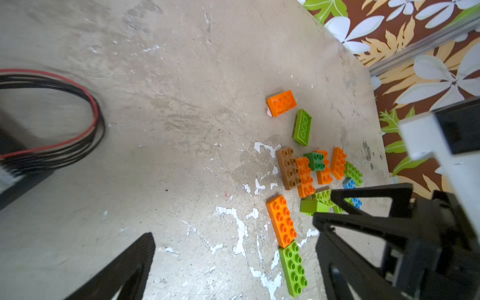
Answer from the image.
> How far must you still advance to be level with the blue brick at [349, 182] in cm? Round it. Leave out the unit.
25
> Between the dark green brick at [315, 161] and the brown brick at [287, 168], which lies closer to the gripper fingers?
brown brick
> How far would my fingertips travel in a straight line to get to the orange brick at [281, 220] in cm? Round it. Leave out the unit.
17
> can u tell if the blue brick at [349, 182] is left or right of gripper
right
